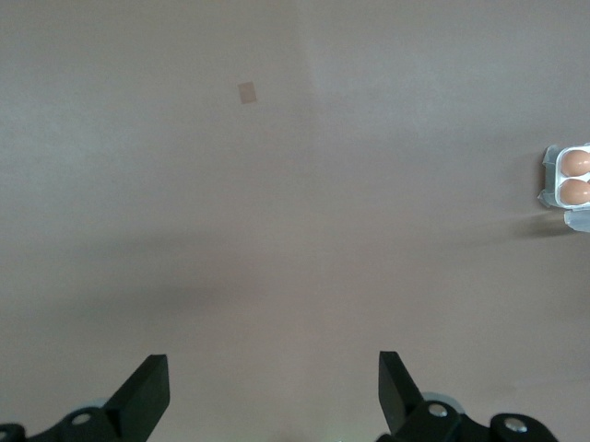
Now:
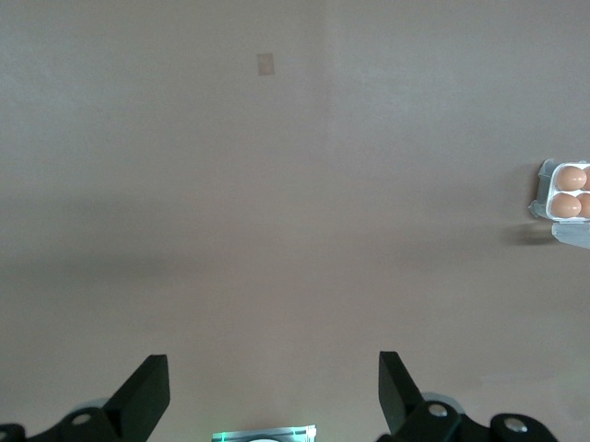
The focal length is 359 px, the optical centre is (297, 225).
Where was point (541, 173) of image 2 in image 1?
[546, 161]
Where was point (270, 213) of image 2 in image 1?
[269, 232]
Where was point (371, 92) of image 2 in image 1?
[352, 104]
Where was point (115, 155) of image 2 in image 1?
[121, 194]
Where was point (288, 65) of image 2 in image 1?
[268, 91]
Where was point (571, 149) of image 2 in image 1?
[575, 132]
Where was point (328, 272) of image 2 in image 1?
[334, 284]
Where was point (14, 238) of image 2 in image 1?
[42, 278]
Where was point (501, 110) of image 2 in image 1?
[491, 103]
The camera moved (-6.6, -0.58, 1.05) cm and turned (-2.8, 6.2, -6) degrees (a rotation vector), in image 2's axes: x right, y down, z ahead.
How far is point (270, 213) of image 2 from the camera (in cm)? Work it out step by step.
Match in image 1: (269, 232)
Lens distortion: small
Corrected for the turn = (269, 232) rotated by (2.8, -6.2, 6) degrees = (230, 209)
Shift in x = 230 − 270 = -40 px
Pixels from centre = 230 − 297 = -67 px
Depth = (focal length × move right − pixels from centre × move ahead) / shift = (359 × (-6.6) − (-67) × 1.05) / (-40) = (-2369.4 − (-70.35)) / (-40) = -2299.05 / (-40) = 57.5 cm
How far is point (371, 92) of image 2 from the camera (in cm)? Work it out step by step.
Match in image 1: (352, 104)
Lens distortion: small
Corrected for the turn = (352, 104) rotated by (2.8, -6.2, 6) degrees = (327, 90)
Shift in x = 327 − 371 = -44 px
Pixels from centre = 327 − 297 = 30 px
Depth = (focal length × move right − pixels from centre × move ahead) / shift = (359 × (-6.6) − 30 × 1.05) / (-44) = (-2369.4 − 31.5) / (-44) = -2400.9 / (-44) = 54.6 cm
